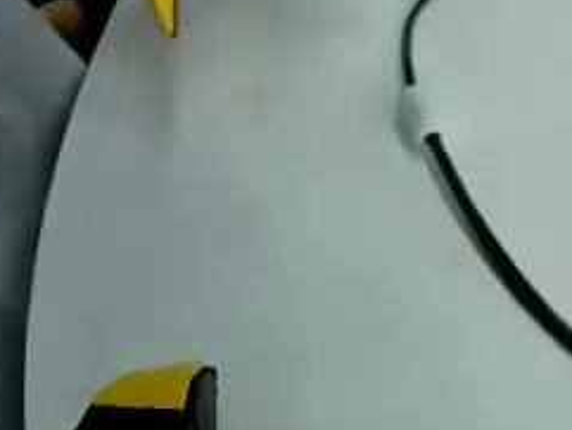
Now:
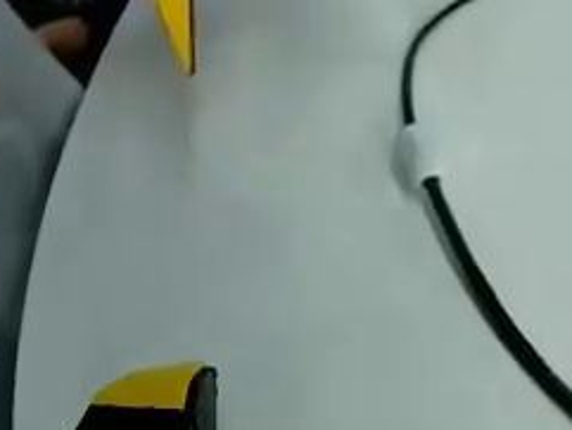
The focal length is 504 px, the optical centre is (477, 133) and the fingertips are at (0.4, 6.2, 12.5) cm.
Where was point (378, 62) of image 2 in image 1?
[370, 35]
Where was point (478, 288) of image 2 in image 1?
[481, 236]
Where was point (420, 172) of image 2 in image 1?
[422, 130]
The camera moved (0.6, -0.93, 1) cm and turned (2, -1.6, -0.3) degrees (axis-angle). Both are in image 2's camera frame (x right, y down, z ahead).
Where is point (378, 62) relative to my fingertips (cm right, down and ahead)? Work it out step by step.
In image 1: (370, 35)
Lens distortion: too large to triangulate
Depth by eye ≈ 31.9 cm
Right of the camera ≈ -6.4 cm
Down from the camera ≈ -4.6 cm
From the fingertips = (right, down, depth) − fingertips = (-6.4, -4.6, 31.9) − (0.4, 6.2, 12.5) = (-6.8, -10.8, 19.4) cm
Is that point where the fingertips would close? no
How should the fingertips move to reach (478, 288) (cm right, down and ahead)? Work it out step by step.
In image 1: (481, 236)
Lens distortion: too large to triangulate
Depth by eye ≈ 19.2 cm
Right of the camera ≈ 0.0 cm
Down from the camera ≈ 6.1 cm
From the fingertips = (right, down, depth) − fingertips = (0.0, 6.1, 19.2) − (0.4, 6.2, 12.5) = (-0.4, -0.1, 6.7) cm
Is that point where the fingertips would close? no
